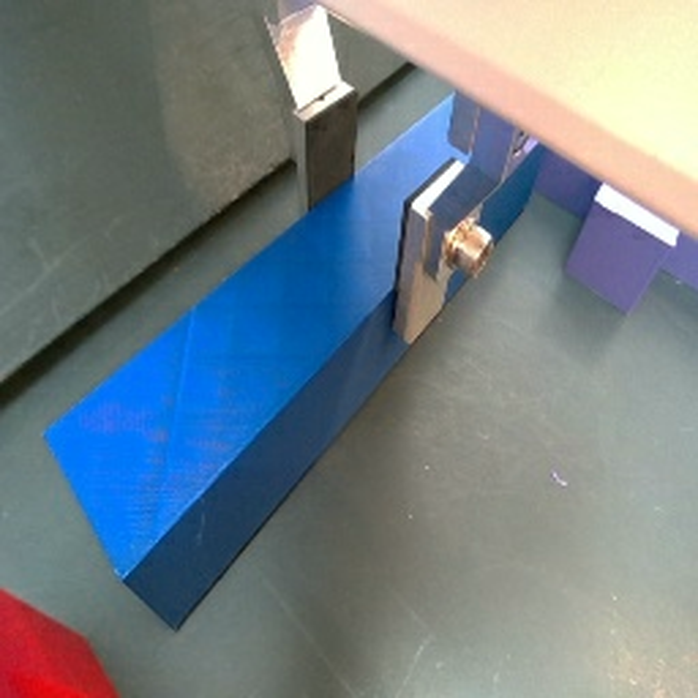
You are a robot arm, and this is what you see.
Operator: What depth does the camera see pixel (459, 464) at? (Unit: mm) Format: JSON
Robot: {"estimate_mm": 145}
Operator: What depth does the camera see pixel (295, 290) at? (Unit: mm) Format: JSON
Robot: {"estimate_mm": 125}
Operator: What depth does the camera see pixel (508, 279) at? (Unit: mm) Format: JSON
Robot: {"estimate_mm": 187}
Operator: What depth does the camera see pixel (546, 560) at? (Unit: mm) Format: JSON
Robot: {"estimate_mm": 131}
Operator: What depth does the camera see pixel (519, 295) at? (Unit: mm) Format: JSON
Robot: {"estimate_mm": 183}
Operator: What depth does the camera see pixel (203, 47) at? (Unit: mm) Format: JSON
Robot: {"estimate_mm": 181}
